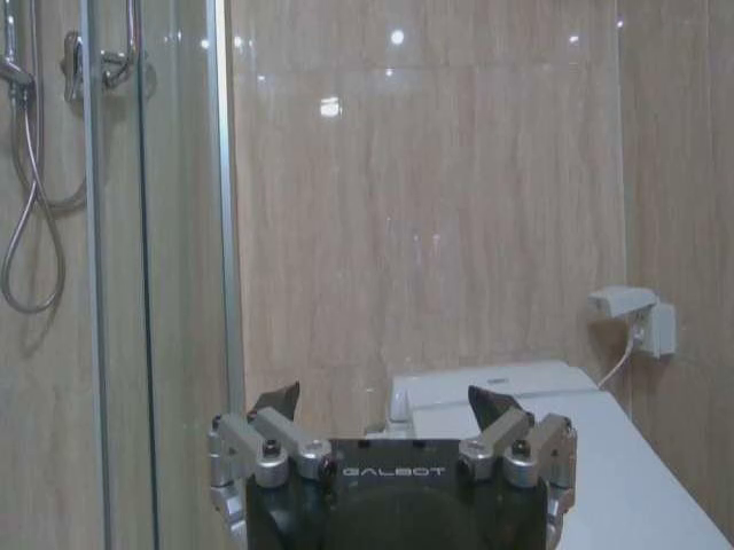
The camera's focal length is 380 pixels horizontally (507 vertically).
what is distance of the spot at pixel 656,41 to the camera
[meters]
roughly 0.881 m
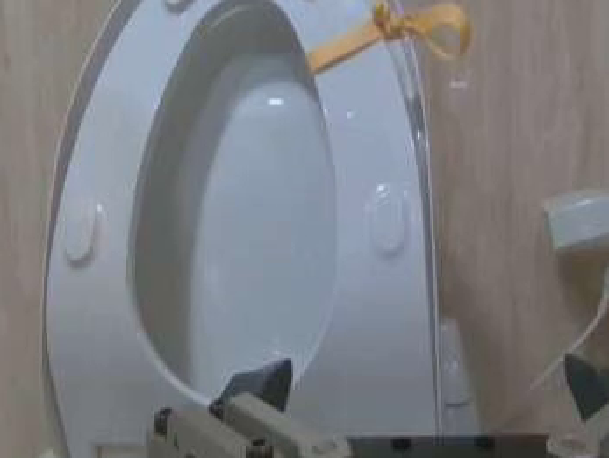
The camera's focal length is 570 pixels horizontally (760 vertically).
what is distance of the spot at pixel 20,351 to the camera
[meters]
roughly 0.962 m
